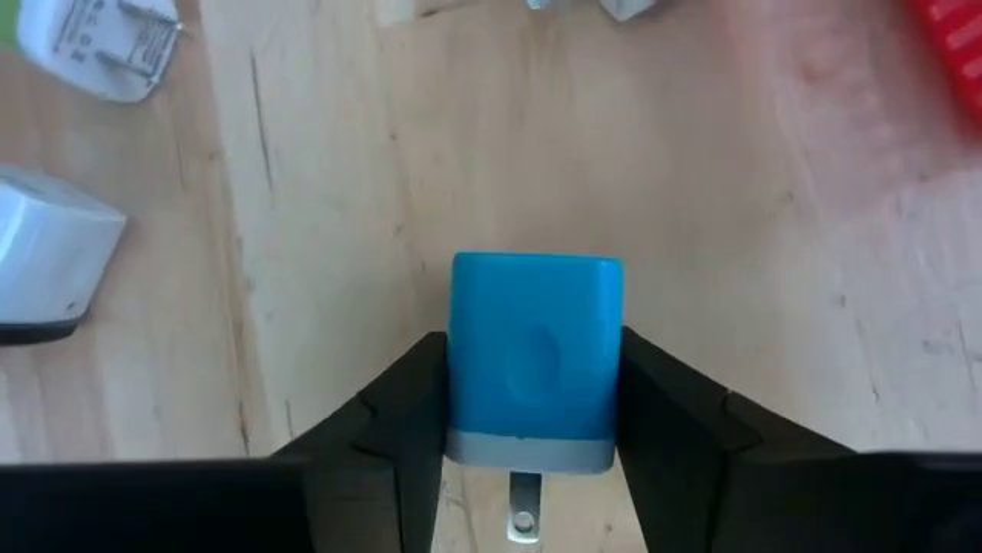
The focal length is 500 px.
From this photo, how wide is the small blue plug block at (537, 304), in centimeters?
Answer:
3.0 centimeters
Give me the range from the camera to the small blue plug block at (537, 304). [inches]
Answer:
3.5 inches
